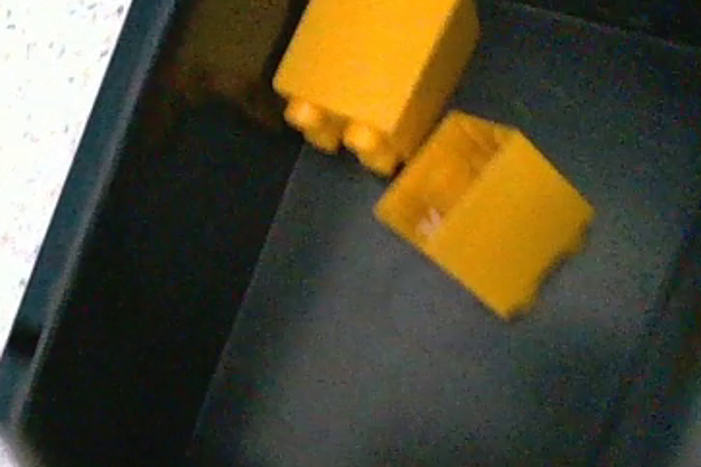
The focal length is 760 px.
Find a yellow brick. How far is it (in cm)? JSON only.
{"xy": [369, 70], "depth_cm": 16.6}
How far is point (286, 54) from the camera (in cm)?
17.3
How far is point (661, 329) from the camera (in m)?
0.161
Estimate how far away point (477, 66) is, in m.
0.190
